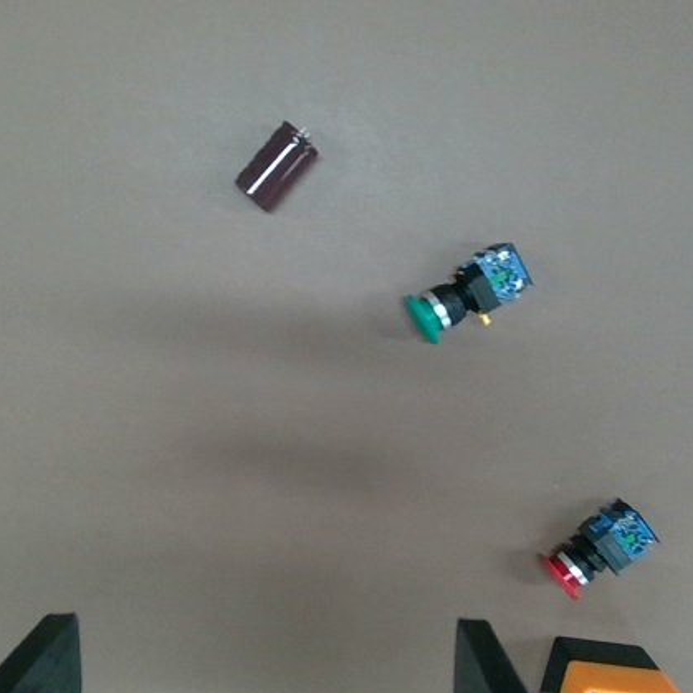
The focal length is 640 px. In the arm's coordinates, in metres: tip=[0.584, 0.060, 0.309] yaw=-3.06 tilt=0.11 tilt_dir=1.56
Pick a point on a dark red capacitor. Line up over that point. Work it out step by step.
Dark red capacitor: pixel (286, 156)
Where the gripper would land: (299, 385)
Gap right in the picture ≈ -0.004 m
Gap up in the picture ≈ 0.155 m
Picture right, in the arm's axes = (cos(yaw), sin(yaw)) = (cos(-3.06), sin(-3.06)) = (-0.997, -0.082)
Picture up, in the arm's axes = (-sin(yaw), cos(yaw)) = (0.082, -0.997)
Move = gap right * picture right + gap up * picture up = -0.004 * (-0.997, -0.082) + 0.155 * (0.082, -0.997) = (0.017, -0.154) m
Goal = tip + move = (0.584, 0.060) + (0.017, -0.154) = (0.601, -0.094) m
Distance to move = sqrt(0.017^2 + (-0.154)^2) = 0.155 m
Already lined up (within 0.02 m)? 0.155 >= 0.02, so no
